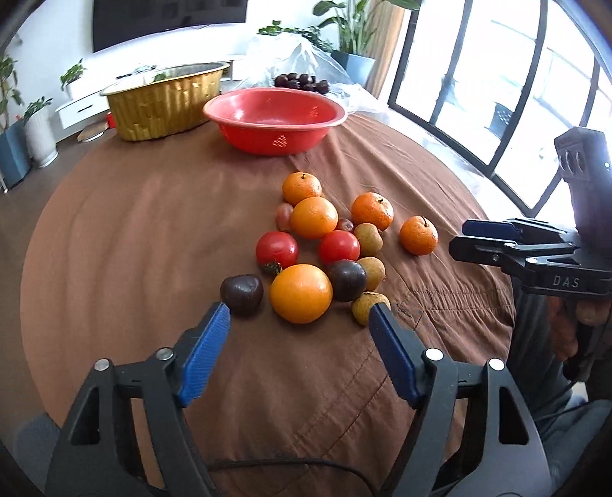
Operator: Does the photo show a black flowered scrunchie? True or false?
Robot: false
Operator: If you measured from the camera, would the spot at (348, 385) or the brown tablecloth at (134, 237) be closer?
Robot: the spot at (348, 385)
Operator: Does the spot at (138, 82) appear closer to the camera than the big orange at (301, 294) in this picture? True or false?
Robot: false
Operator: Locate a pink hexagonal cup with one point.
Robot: pink hexagonal cup not found
